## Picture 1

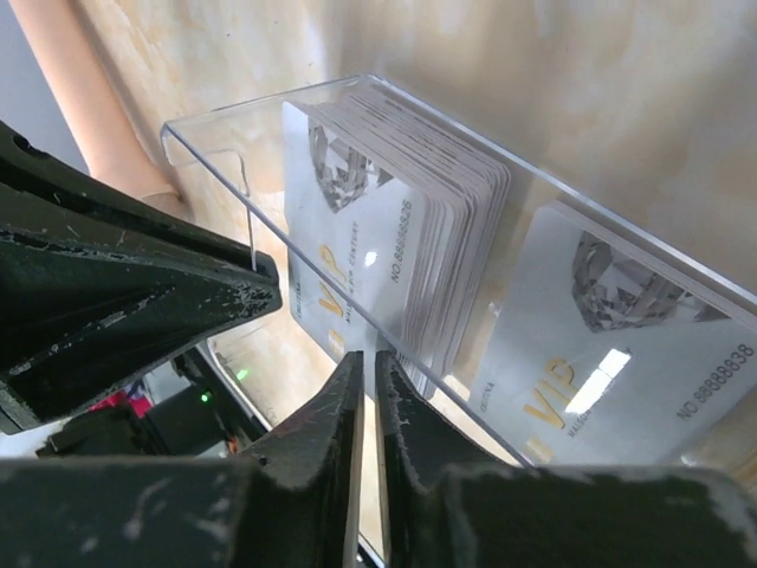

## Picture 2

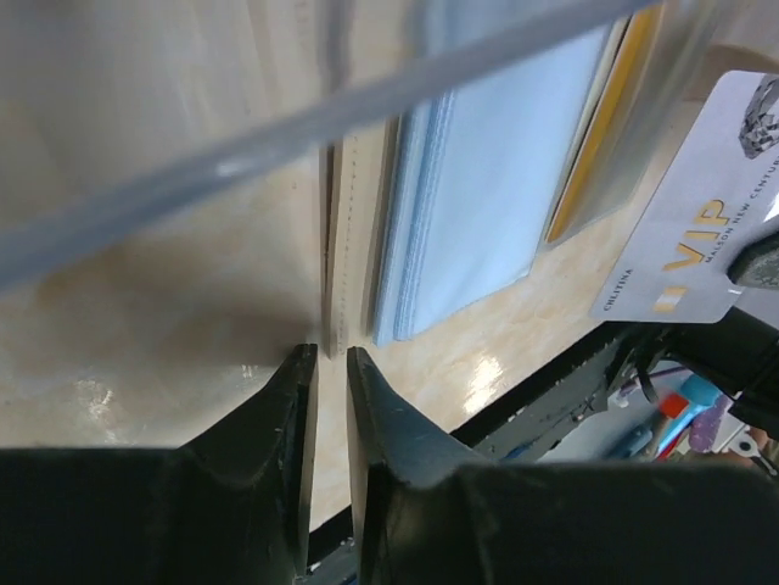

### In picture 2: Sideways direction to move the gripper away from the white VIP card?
left

